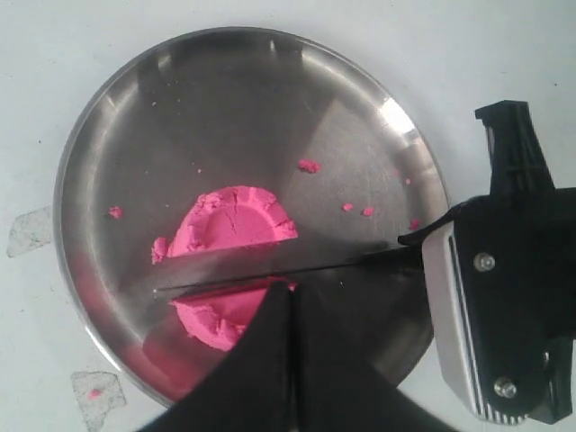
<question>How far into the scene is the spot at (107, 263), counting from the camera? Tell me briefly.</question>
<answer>About 9.7 in.</answer>
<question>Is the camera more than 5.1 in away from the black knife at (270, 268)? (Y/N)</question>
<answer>Y</answer>
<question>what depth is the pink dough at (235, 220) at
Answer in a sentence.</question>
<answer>I'd estimate 10.0 in.</answer>
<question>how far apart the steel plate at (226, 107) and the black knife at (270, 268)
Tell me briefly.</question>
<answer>roughly 4.5 in</answer>
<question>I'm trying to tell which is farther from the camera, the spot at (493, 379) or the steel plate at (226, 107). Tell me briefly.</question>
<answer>Probably the steel plate at (226, 107).</answer>
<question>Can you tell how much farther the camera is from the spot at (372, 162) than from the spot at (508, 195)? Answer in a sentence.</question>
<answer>It's 6.2 in farther away.</answer>
